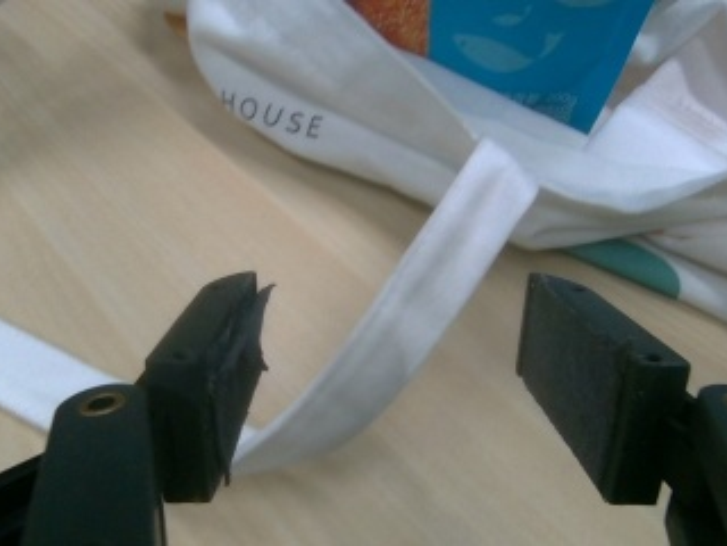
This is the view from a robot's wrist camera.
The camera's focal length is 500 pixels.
Query: distance between the bag at column 375, row 126 and the strap at column 453, row 228 in centimetres? A rough figure will do. Format: JSON
Result: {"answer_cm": 7}
Query: Estimate the distance between the camera and the strap at column 453, row 228. (Unit: centimetres) A rough figure will do. Format: JSON
Result: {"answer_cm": 14}
Query: What's the z-distance of the bag at column 375, row 126 from the camera in centimetres? A rough figure will do. Format: JSON
Result: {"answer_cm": 20}
Query: Check whether point column 541, row 333 lies at a greater depth than point column 414, row 219. Format: JSON
Result: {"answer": false}
Query: Does point column 362, row 419 fall at a range of less than 19 centimeters from the camera? Format: JSON
Result: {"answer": true}
Query: Roughly how far is point column 414, row 219 from point column 1, row 92 in the actual scene in centimetres? A rough figure will do. Format: JSON
Result: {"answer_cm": 22}
